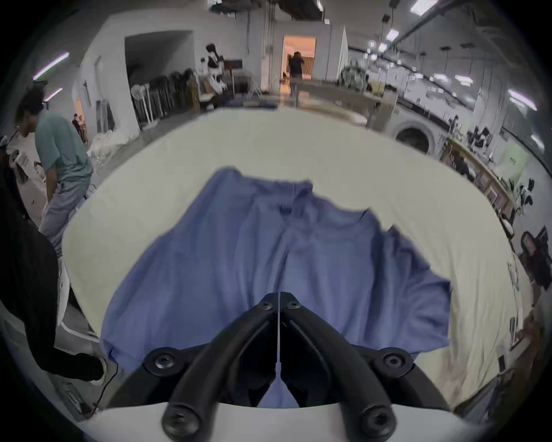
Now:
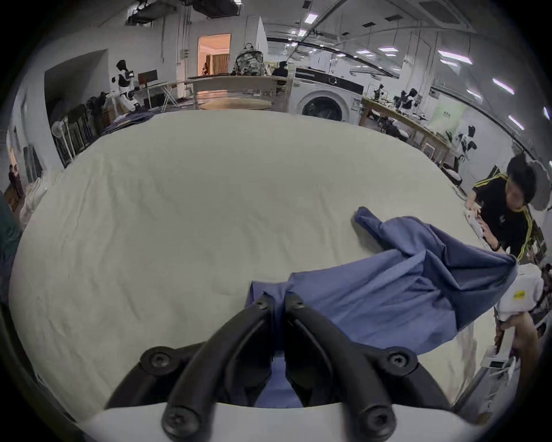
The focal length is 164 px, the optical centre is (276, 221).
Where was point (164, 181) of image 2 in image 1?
[352, 181]
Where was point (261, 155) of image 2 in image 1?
[403, 181]
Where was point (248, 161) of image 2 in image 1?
[399, 184]
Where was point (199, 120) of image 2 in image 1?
[334, 127]
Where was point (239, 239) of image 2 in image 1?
[415, 239]
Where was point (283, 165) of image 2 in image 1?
[418, 194]
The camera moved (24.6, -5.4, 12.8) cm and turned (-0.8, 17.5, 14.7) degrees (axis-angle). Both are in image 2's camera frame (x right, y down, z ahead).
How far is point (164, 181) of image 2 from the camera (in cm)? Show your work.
Match in image 1: (352, 181)
Lens distortion: too large to triangulate
Estimated depth ≈ 25.5 cm
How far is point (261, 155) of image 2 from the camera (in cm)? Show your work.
Match in image 1: (403, 181)
Lens distortion: too large to triangulate
Estimated depth ≈ 35.5 cm
